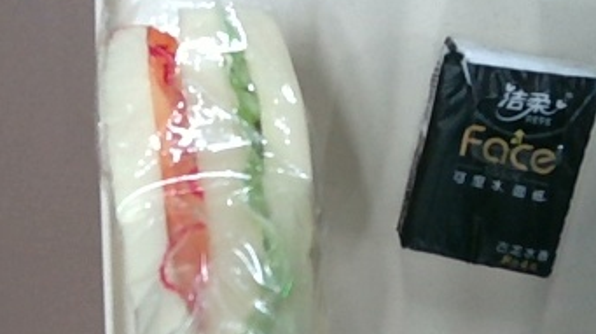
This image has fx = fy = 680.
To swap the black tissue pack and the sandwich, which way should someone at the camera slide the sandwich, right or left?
Right
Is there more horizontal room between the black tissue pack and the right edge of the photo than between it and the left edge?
No
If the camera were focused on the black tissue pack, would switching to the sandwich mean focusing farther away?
No
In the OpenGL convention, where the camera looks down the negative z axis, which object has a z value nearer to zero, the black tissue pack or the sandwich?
The sandwich
